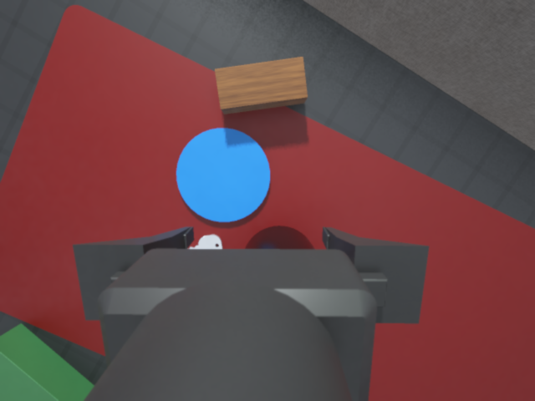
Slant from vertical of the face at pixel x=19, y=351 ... 0 degrees
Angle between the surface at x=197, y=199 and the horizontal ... 0 degrees
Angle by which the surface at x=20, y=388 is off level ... 0 degrees
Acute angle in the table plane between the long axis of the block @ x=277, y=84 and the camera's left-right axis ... 8 degrees
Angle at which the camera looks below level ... 84 degrees
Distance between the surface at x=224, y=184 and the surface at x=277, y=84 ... 10.5 centimetres
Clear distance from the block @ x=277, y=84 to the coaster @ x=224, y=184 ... 1.4 centimetres
